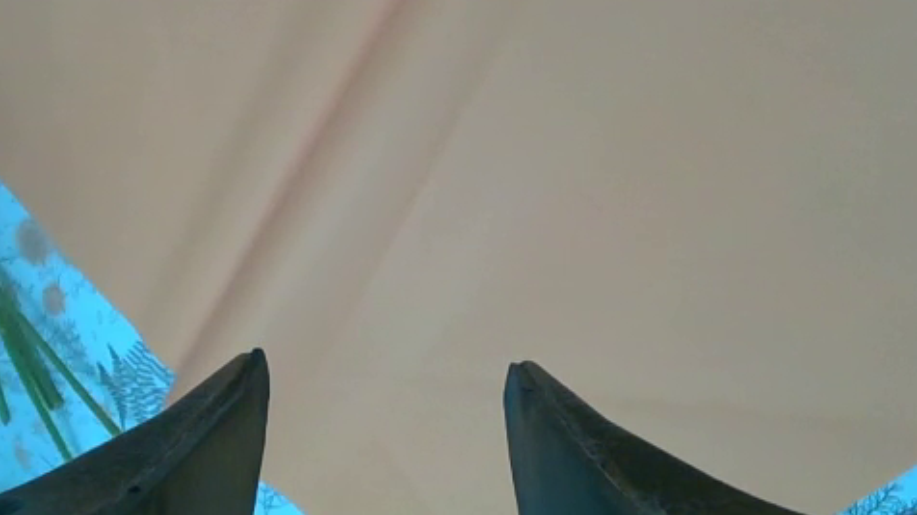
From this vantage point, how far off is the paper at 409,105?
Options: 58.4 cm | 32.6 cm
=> 32.6 cm
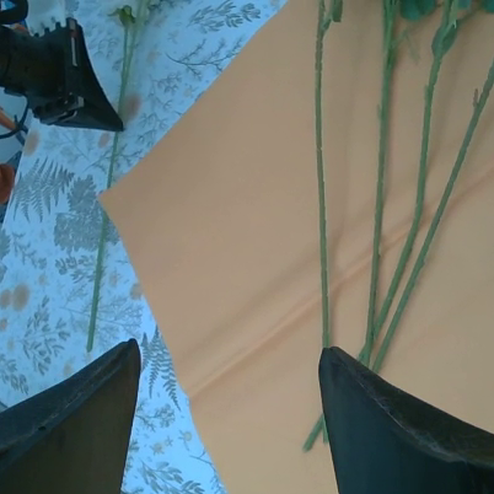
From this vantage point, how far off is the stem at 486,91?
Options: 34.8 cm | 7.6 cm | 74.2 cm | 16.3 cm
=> 34.8 cm
